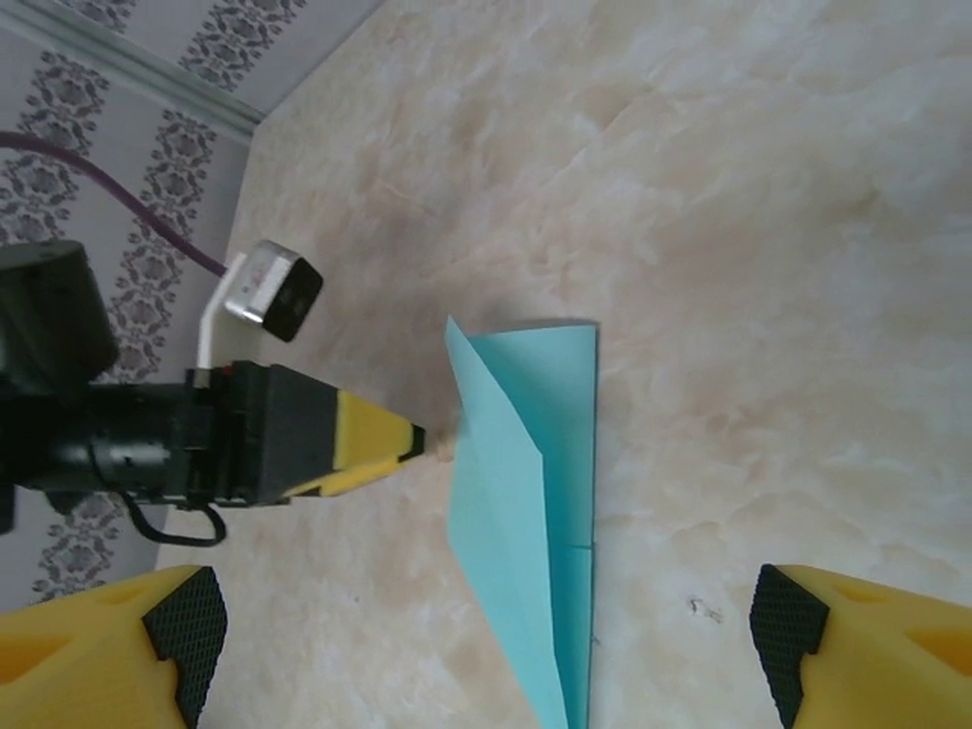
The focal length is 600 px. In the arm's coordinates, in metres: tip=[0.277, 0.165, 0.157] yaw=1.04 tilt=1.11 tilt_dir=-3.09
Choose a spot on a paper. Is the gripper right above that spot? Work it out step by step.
Paper: pixel (521, 508)
Spot straight below the gripper: (835, 603)
Offset right in the image ≈ -0.115 m
Offset up in the image ≈ 0.044 m
Image right, in the arm's axes = (cos(yaw), sin(yaw)) = (cos(1.04), sin(1.04)) = (0.506, 0.862)
Image up, in the arm's axes = (-sin(yaw), cos(yaw)) = (-0.862, 0.506)
Move = offset right * image right + offset up * image up = -0.115 * (0.506, 0.862) + 0.044 * (-0.862, 0.506) = (-0.096, -0.077) m
Goal = tip + move = (0.277, 0.165) + (-0.096, -0.077) = (0.181, 0.088) m
Distance to move = sqrt((-0.096)^2 + (-0.077)^2) = 0.123 m
Lined up (within 0.02 m)? 0.123 >= 0.02, so no
